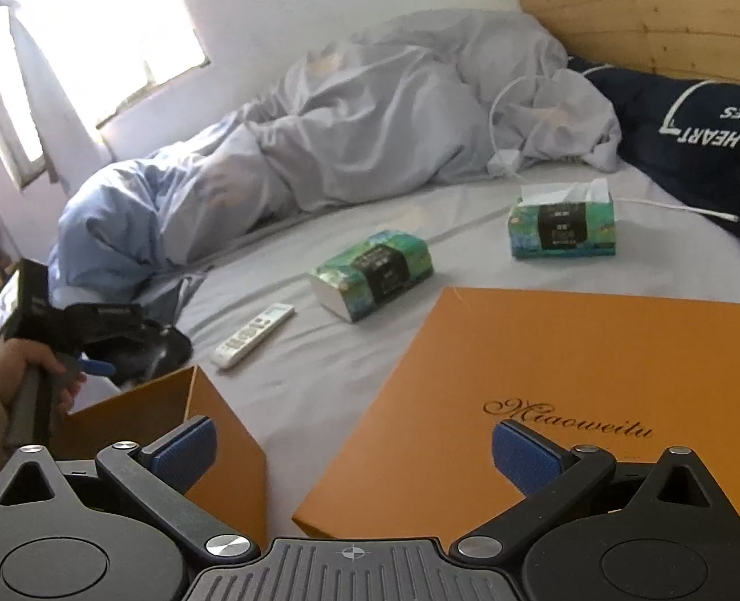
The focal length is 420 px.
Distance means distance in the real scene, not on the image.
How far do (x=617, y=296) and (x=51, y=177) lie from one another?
1584 mm

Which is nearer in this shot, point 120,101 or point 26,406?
point 26,406

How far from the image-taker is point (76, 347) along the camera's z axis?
331 mm

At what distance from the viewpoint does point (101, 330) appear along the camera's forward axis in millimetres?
347

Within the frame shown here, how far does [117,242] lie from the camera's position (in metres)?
0.812

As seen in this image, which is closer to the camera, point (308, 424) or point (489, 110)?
point (308, 424)

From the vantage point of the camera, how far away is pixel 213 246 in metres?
0.885

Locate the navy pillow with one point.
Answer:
(731,148)

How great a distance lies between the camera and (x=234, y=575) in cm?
4.7

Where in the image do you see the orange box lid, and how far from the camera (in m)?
(588, 393), 0.241 m

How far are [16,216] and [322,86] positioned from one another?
4.298 ft

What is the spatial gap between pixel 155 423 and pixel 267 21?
4.153 feet

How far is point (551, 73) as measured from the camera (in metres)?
0.793

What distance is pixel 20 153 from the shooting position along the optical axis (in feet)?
3.818

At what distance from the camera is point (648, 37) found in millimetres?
681

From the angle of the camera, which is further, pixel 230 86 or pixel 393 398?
pixel 230 86

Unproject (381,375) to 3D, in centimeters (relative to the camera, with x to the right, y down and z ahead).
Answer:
(1.1, 7.0, 39.7)

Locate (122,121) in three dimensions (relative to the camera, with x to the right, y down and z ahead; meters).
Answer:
(-0.823, -0.615, 1.185)

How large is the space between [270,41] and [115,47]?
1.926 ft
